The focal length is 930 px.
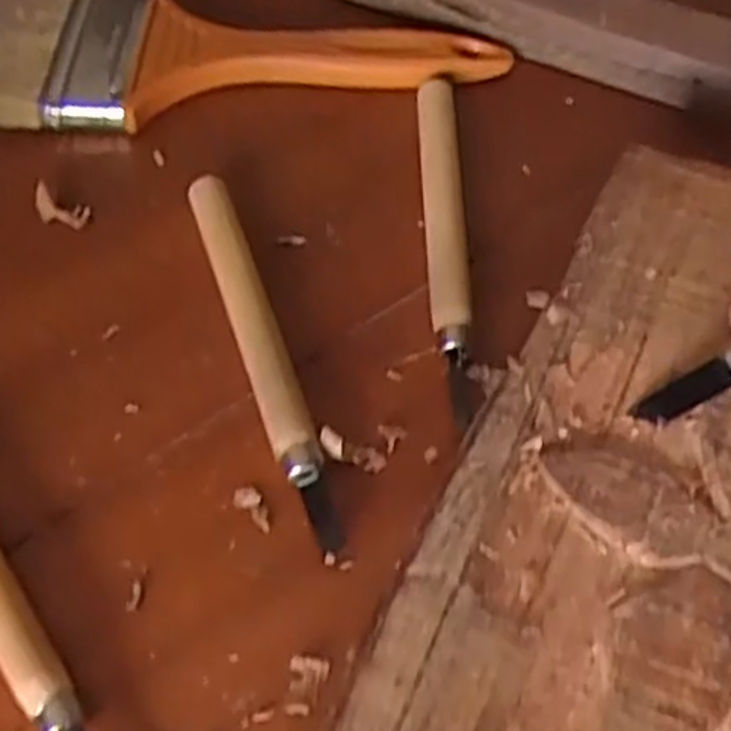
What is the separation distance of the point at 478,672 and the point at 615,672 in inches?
0.98

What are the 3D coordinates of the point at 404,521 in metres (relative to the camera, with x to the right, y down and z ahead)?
(0.009, 0.038, 0.230)

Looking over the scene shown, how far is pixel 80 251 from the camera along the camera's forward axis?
0.284 meters

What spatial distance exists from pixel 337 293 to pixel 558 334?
0.266 ft

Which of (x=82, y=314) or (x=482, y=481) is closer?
(x=482, y=481)

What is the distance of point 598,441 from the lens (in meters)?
0.200

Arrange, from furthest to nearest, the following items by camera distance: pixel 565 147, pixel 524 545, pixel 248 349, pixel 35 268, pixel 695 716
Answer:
pixel 565 147, pixel 35 268, pixel 248 349, pixel 524 545, pixel 695 716

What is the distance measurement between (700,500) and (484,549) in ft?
0.147

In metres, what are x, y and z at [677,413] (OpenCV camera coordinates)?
(0.067, 0.010, 0.200)

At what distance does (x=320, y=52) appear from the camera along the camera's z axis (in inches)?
12.64

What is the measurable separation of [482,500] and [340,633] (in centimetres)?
5.1

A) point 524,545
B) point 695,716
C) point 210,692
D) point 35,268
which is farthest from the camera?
point 35,268

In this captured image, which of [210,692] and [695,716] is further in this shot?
[210,692]

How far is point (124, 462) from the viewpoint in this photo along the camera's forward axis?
0.243 meters

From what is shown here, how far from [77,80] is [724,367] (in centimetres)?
22.5

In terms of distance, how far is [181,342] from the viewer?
262 mm

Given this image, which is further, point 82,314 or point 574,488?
point 82,314

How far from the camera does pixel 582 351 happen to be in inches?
8.29

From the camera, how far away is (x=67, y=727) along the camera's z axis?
0.197m

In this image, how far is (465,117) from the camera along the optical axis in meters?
0.311

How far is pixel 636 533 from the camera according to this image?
0.185 meters

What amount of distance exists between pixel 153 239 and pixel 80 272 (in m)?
0.024

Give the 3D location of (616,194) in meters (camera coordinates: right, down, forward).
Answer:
(0.063, -0.043, 0.235)
